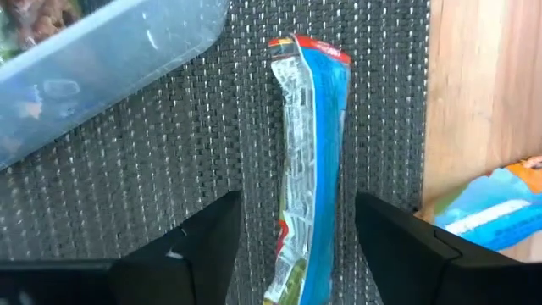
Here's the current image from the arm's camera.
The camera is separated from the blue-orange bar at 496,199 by 13 centimetres.
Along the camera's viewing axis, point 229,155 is 13 centimetres out.
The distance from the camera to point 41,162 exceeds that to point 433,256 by 6 centimetres.
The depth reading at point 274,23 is 12 centimetres.
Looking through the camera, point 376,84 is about 12 centimetres away.
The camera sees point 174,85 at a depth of 12 centimetres.
